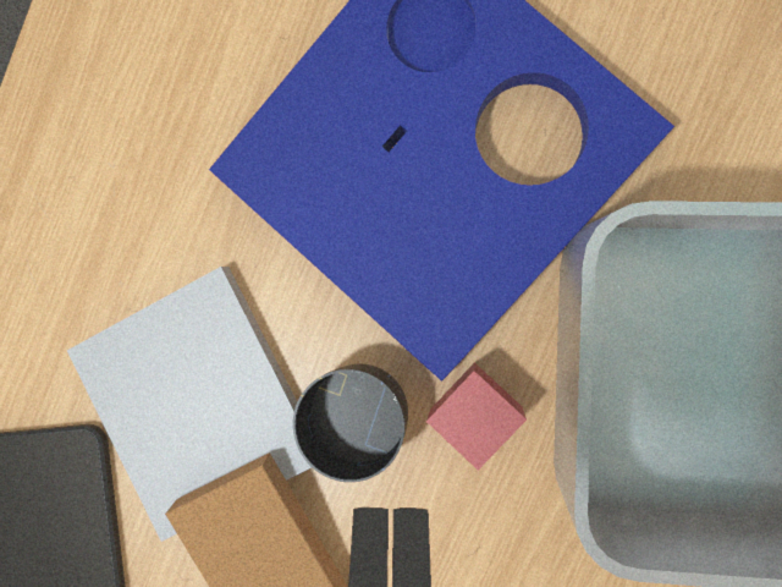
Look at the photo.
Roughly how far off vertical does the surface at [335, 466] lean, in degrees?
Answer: 2°
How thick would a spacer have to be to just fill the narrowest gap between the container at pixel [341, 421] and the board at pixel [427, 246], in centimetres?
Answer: 1.6 cm
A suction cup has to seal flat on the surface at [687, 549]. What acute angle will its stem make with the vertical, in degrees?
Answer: 90°
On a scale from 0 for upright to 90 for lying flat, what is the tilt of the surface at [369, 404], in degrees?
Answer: 90°
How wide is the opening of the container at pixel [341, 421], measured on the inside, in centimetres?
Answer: 4.8 cm
